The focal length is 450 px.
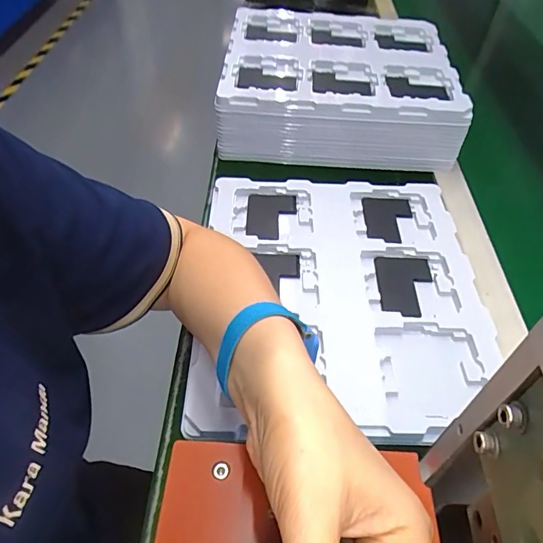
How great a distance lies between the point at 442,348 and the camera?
0.432m

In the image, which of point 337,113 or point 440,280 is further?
point 337,113

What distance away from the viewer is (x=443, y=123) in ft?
1.823

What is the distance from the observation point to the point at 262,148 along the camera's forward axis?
2.015 feet

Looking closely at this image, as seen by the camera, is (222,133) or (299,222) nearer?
(299,222)

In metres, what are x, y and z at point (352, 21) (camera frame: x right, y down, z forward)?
(0.135, -0.416, 0.749)

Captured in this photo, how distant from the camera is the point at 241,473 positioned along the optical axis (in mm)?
242

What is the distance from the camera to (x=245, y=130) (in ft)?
1.951

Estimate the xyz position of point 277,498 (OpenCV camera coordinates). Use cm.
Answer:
(0.2, 8.7, 17.2)

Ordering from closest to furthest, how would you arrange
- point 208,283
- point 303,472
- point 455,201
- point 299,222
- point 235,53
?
point 303,472, point 208,283, point 299,222, point 455,201, point 235,53

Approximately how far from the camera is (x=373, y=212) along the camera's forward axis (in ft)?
1.799

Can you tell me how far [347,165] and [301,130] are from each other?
0.080 meters

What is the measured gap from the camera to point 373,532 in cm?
17.4

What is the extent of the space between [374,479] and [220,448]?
0.326ft

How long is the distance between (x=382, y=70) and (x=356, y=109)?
0.111 m

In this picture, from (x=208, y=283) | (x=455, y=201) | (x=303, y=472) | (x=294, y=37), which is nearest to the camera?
(x=303, y=472)

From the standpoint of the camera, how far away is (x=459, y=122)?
0.553m

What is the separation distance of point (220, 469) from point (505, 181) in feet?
2.720

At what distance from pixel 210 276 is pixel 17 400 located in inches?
6.16

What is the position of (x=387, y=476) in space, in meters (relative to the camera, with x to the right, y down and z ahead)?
(0.047, 0.084, 0.184)

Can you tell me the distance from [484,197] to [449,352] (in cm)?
58.1

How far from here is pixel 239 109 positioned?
0.570 meters

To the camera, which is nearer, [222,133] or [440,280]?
[440,280]
